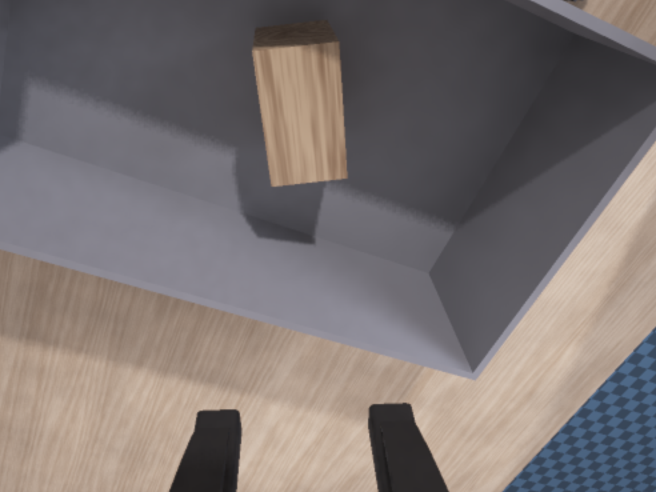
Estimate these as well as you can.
Prompt: In the actual world, the bin @ (163, 142) is how far from the block @ (300, 102)?
Options: 0.090 m | 0.043 m | 0.188 m | 0.393 m
Response: 0.090 m

Prompt: Which is further off, the bin @ (163, 142) or the block @ (300, 102)?
Options: the bin | the block
Response: the bin

Prompt: How far does point (551, 198) sit from point (402, 203)?
Options: 0.153 m | 0.081 m
Response: 0.081 m

Prompt: Tell which is farther away: point (524, 288) or point (116, 363).
Options: point (524, 288) | point (116, 363)
Response: point (116, 363)

Prompt: What depth does the camera see point (142, 479) at?
Options: 0.402 m | 0.726 m | 0.222 m
Response: 0.402 m

Prompt: So how far is point (264, 406) from point (524, 288)?
Options: 0.110 m | 0.031 m | 0.058 m | 0.208 m
Response: 0.208 m

Prompt: distance camera point (402, 203)
Options: 0.298 m | 0.171 m
Response: 0.298 m

